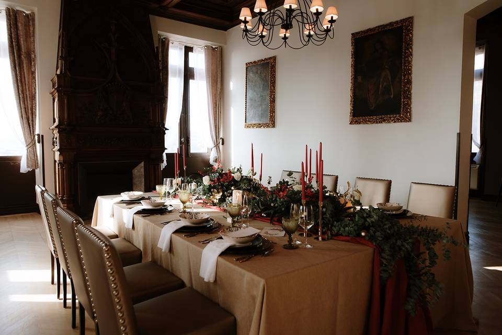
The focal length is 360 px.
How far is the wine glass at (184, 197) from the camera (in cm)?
262.6
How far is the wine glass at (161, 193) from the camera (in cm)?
299.2
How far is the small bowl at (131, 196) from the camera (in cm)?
322.5
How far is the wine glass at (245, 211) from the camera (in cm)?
218.0
